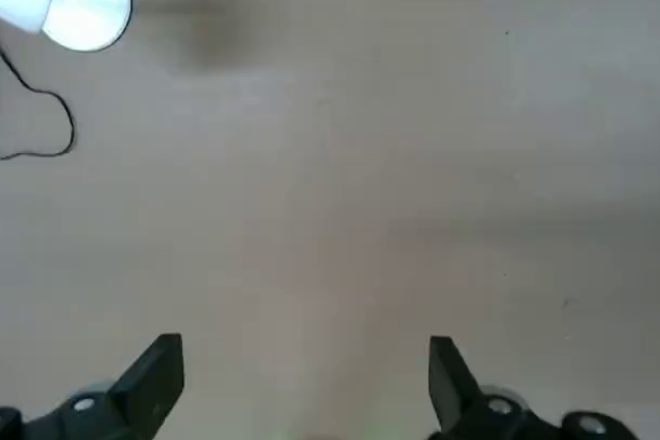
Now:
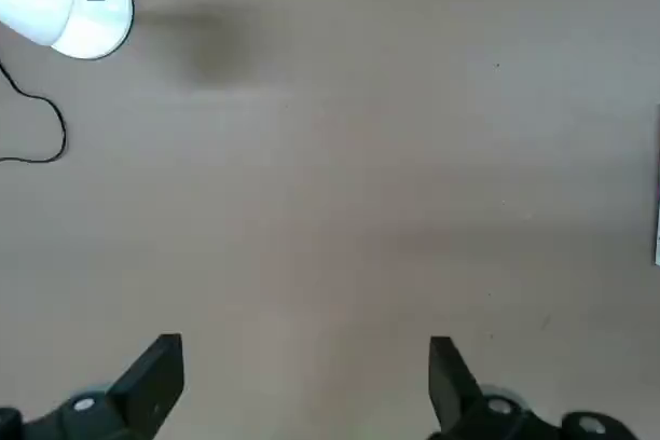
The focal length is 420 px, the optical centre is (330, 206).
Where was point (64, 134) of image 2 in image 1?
[72, 128]
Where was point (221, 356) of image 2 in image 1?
[233, 344]
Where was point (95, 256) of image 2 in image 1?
[106, 247]
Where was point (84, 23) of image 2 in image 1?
[82, 14]
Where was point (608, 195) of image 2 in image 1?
[631, 171]
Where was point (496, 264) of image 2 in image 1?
[511, 247]
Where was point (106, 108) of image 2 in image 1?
[110, 100]
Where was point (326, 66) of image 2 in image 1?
[326, 47]
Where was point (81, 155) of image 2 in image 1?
[88, 148]
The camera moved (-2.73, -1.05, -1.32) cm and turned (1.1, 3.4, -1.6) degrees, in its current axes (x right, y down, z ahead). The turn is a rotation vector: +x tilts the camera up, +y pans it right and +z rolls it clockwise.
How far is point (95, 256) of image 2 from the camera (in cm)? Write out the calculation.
Same point in image 1: (106, 247)
Lens distortion: small
With the camera's turn undone = (106, 247) rotated by (-1.1, -3.4, 1.6) degrees = (71, 250)
Parallax in x = 71 - 95 = -24 px
Pixels from centre = 71 - 330 = -259 px
Depth = (focal length * move right - pixels from centre * move ahead) / parallax = (420 * (-2.73) - (-259) * (-1.32)) / (-24) = (-1146.6 - 341.88) / (-24) = -1488.48 / (-24) = 62.0 cm
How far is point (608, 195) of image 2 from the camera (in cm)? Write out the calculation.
Same point in image 1: (631, 171)
Lens distortion: small
With the camera's turn undone = (631, 171) rotated by (-1.1, -3.4, 1.6) degrees = (595, 188)
Parallax in x = 595 - 608 = -13 px
Pixels from centre = 595 - 330 = 265 px
Depth = (focal length * move right - pixels from centre * move ahead) / parallax = (420 * (-2.73) - 265 * (-1.32)) / (-13) = (-1146.6 - (-349.8)) / (-13) = -796.8 / (-13) = 61.3 cm
